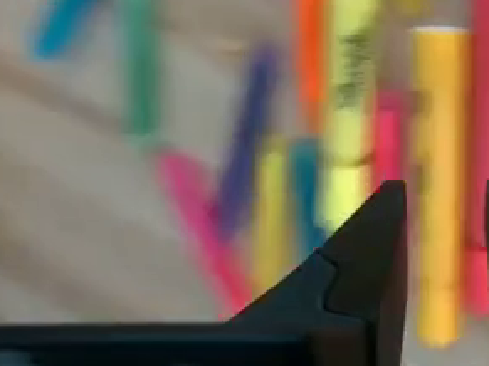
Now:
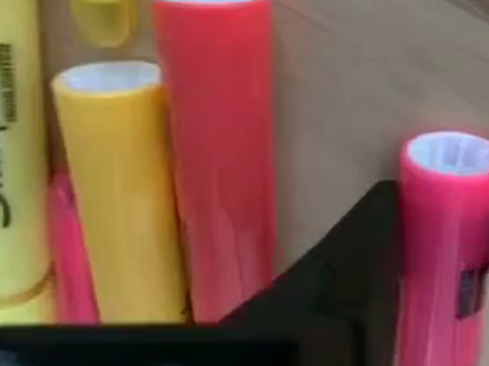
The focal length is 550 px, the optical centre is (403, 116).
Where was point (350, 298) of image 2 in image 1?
on the gripper
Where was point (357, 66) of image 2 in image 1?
out of view
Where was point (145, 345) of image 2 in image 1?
on the gripper
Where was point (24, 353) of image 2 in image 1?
on the gripper
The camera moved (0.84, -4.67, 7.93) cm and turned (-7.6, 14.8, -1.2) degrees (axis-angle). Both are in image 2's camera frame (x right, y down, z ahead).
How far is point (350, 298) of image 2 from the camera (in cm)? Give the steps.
Match in image 1: it moves with the camera, so can't triangulate
Depth ≈ 6.3 cm
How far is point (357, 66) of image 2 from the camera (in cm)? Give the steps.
Match in image 1: out of view, so can't triangulate
Depth ≈ 10.0 cm
